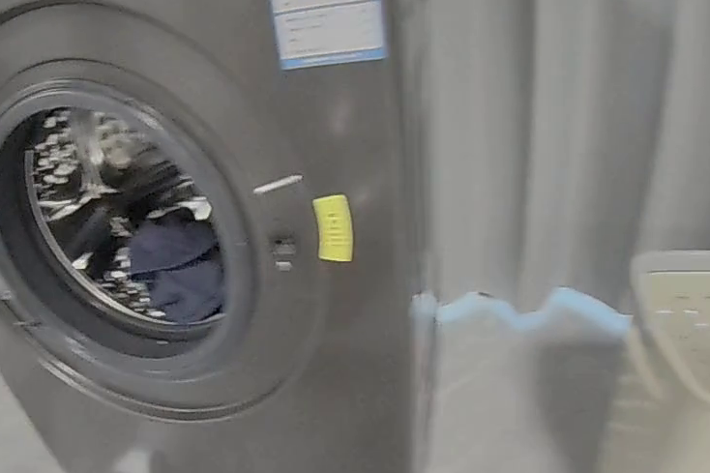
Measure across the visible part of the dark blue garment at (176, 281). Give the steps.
True size ≈ 13.9 cm
Edges: (173, 214), (179, 323)
Size in the image = √((179 - 173)² + (323 - 214)²) = 109 px
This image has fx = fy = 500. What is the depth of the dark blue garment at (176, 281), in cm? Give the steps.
Distance from the camera = focal length × true size / size in the image = 500 × 13.9 / 109 = 63.8 cm
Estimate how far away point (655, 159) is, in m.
0.756
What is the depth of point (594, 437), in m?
0.734
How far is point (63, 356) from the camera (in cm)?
60.9
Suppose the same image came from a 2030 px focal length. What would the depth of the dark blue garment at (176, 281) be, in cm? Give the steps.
Distance from the camera = focal length × true size / size in the image = 2030 × 13.9 / 109 = 258.9 cm
